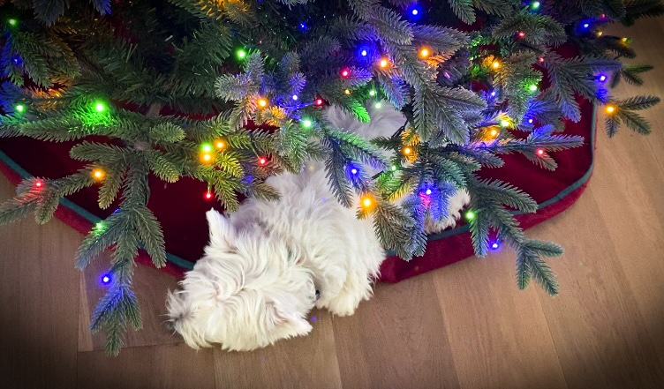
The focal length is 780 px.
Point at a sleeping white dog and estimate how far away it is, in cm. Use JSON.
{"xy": [286, 258], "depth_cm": 104.3}
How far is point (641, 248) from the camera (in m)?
1.258
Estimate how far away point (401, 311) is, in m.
1.181
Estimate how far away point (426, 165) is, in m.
0.975
